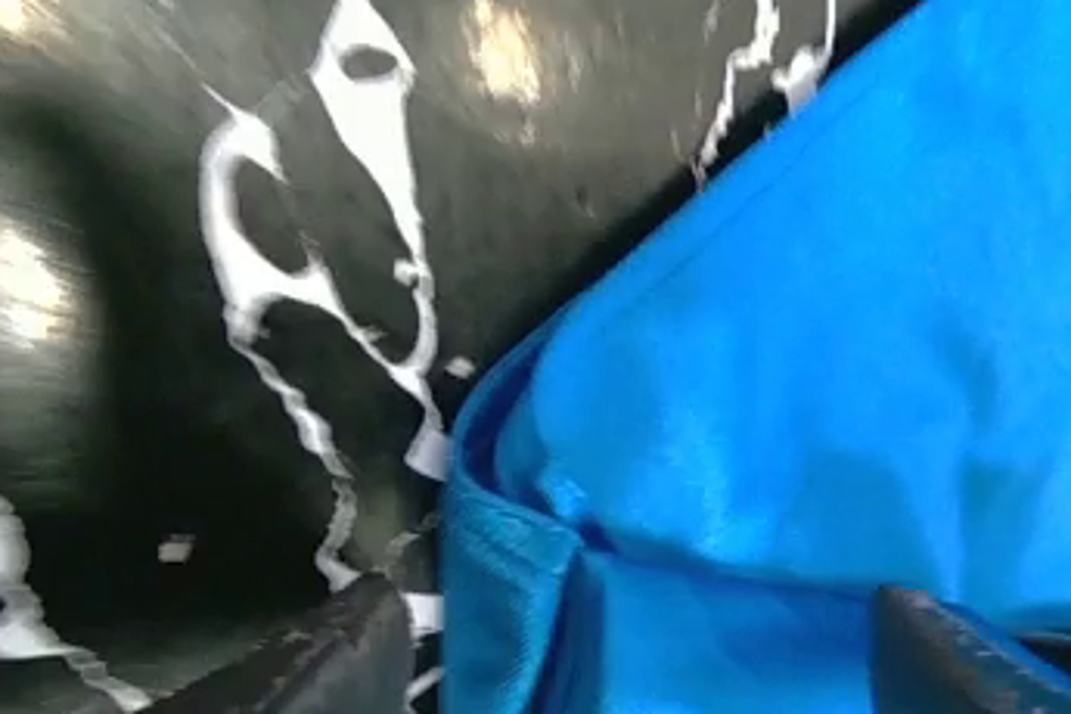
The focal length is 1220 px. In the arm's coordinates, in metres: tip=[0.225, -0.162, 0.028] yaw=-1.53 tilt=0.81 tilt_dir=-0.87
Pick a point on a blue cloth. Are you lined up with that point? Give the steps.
Blue cloth: pixel (954, 346)
Spot straight below the gripper: (576, 565)
Gap right in the picture ≈ 0.085 m
Gap up in the picture ≈ 0.013 m
Picture right, in the arm's axes = (cos(yaw), sin(yaw)) = (cos(-1.53), sin(-1.53)) = (0.041, -0.999)
Picture up, in the arm's axes = (-sin(yaw), cos(yaw)) = (0.999, 0.041)
Move = gap right × picture right + gap up × picture up = 0.085 × (0.041, -0.999) + 0.013 × (0.999, 0.041) = (0.016, -0.084) m
Target = tip + move = (0.225, -0.162) + (0.016, -0.084) = (0.241, -0.246) m
Length of the move = √(0.016² + (-0.084)²) = 0.086 m
Lined up (within 0.02 m)? 0.086 ≥ 0.02, so no
